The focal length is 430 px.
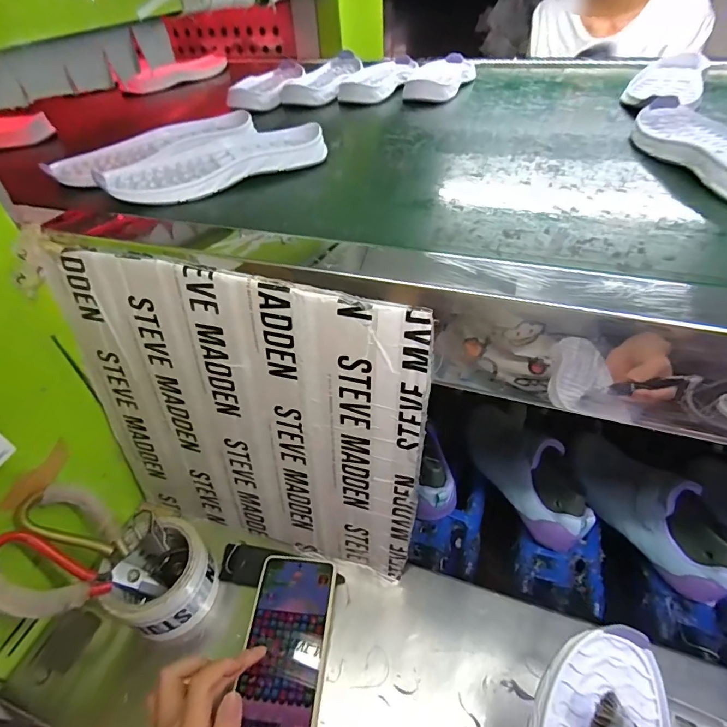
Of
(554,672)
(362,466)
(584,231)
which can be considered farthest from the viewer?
(362,466)

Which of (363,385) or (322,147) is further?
(322,147)

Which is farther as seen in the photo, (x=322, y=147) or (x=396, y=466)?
(x=322, y=147)

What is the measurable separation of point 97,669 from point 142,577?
10.10 inches

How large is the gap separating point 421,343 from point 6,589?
390mm

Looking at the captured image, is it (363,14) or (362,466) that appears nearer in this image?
(362,466)

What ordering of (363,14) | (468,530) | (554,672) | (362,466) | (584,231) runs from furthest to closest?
1. (363,14)
2. (468,530)
3. (362,466)
4. (584,231)
5. (554,672)

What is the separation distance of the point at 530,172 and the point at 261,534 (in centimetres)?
49.1

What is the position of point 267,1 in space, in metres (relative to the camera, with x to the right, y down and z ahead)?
(-0.137, -0.515, 0.612)

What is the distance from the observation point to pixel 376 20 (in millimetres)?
972

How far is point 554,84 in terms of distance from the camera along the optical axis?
648 mm

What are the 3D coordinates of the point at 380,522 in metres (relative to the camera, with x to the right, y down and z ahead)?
(0.016, 0.155, 0.420)

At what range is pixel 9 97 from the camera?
0.352 metres

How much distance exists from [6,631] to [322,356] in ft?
1.372

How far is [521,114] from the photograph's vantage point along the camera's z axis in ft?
1.811

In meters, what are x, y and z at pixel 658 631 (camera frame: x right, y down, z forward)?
(0.315, 0.287, 0.460)

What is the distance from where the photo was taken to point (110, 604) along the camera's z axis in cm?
39.7

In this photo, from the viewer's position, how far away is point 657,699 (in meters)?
0.288

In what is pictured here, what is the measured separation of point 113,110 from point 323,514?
2.451 feet

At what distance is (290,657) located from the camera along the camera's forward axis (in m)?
0.410

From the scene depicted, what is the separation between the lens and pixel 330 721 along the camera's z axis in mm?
382

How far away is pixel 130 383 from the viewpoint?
1.387 ft

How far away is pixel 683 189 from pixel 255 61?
0.867m
